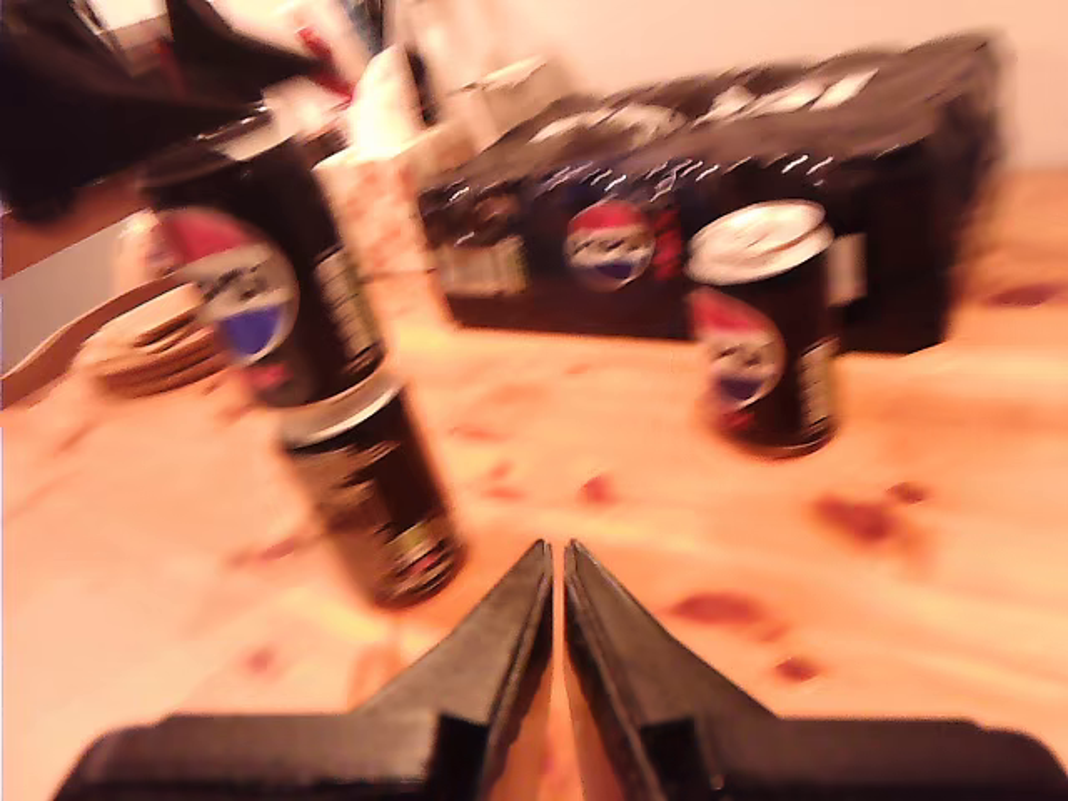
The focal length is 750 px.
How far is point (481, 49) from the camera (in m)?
0.796
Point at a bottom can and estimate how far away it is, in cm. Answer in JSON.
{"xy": [357, 454], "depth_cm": 32.4}
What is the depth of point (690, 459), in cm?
41.2
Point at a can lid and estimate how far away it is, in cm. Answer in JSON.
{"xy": [761, 241], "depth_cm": 34.9}
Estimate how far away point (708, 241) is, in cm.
36.6
